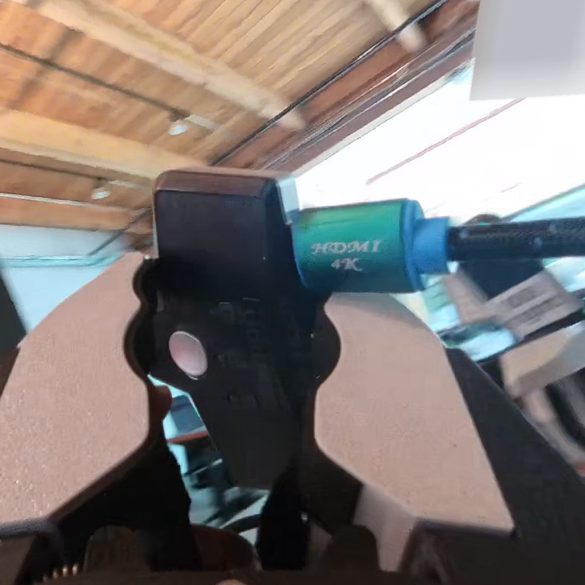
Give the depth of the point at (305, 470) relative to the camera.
7.7 cm.
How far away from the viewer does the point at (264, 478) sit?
14.2 cm.
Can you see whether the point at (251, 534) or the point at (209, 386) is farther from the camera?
The point at (251, 534).
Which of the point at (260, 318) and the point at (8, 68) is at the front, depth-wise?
The point at (260, 318).
